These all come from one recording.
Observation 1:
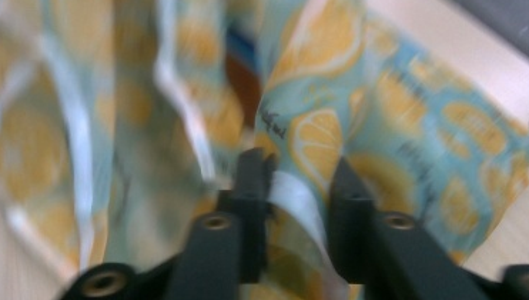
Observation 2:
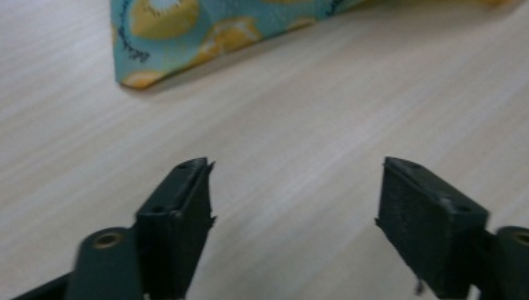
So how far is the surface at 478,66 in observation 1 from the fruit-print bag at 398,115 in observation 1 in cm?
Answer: 21.2 centimeters
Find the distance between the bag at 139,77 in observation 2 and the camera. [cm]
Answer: 16.7 centimeters
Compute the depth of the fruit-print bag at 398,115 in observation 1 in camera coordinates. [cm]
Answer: 21.5 centimeters
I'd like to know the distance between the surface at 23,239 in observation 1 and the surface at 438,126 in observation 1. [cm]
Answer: 27.3 centimeters
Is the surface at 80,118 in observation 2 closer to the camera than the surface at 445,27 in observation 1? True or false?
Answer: True
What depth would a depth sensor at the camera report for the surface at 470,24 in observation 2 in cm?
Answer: 19.6 centimeters
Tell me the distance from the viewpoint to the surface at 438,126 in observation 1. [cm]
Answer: 21.8 centimeters
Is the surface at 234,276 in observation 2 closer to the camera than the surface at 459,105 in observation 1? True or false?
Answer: True
